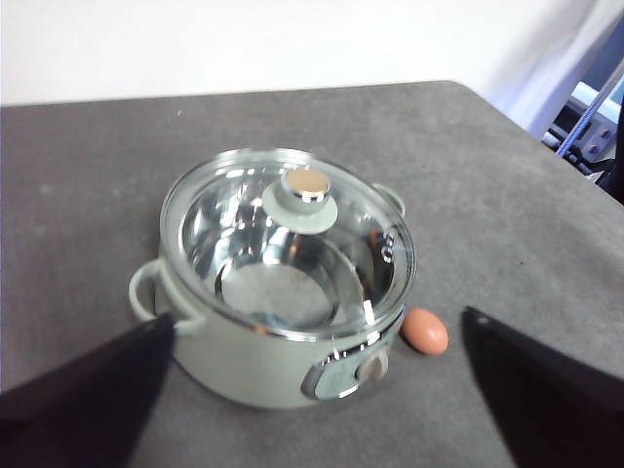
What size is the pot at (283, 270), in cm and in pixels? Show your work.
Actual span ≈ 26.7 cm
Opposite edges: (228, 398), (328, 161)
Span in the image = sqrt((328 - 228)^2 + (398 - 161)^2) = 257 px
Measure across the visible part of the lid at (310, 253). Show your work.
Actual span ≈ 23.4 cm
Opposite edges: (169, 193), (405, 294)
Span in the image = sqrt((405 - 169)^2 + (294 - 193)^2) = 257 px
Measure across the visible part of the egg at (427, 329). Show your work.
Actual span ≈ 4.4 cm
Opposite edges: (412, 345), (439, 318)
Span in the image = sqrt((439 - 412)^2 + (345 - 318)^2) = 38 px
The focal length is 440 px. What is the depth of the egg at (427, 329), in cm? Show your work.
Distance = focal length * actual span / span in the image = 440 * 4.4 / 38 = 50.9 cm
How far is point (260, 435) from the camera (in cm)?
41.3
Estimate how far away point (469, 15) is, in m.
1.019
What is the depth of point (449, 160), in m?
0.851
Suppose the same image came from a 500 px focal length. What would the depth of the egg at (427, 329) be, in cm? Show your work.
Distance = focal length * actual span / span in the image = 500 * 4.4 / 38 = 57.9 cm
